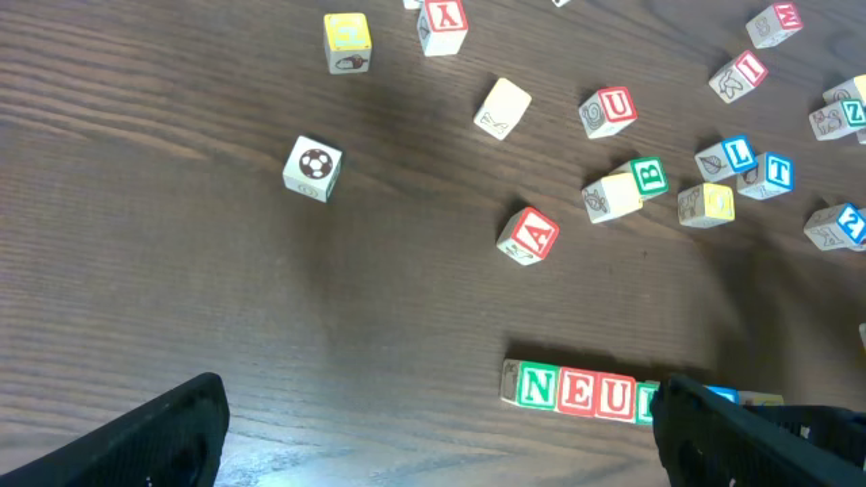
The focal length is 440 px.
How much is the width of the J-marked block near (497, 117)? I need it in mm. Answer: Around 29 millimeters
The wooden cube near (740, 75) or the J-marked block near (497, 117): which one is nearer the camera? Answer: The J-marked block
